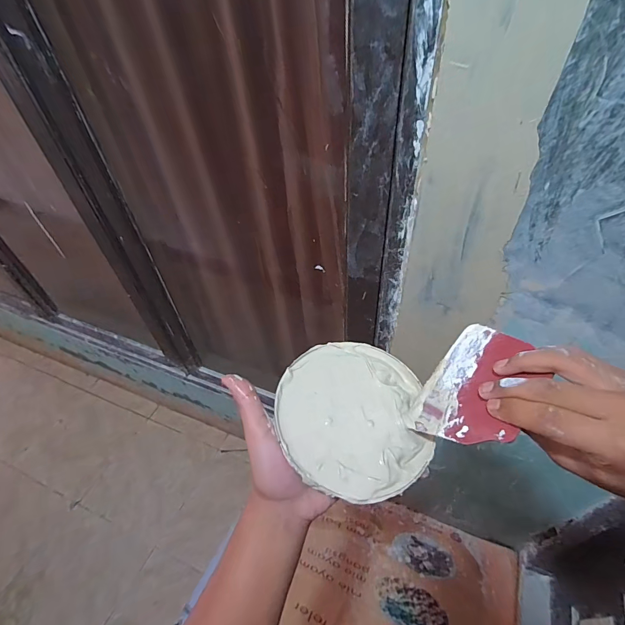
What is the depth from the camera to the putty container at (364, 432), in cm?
33.2
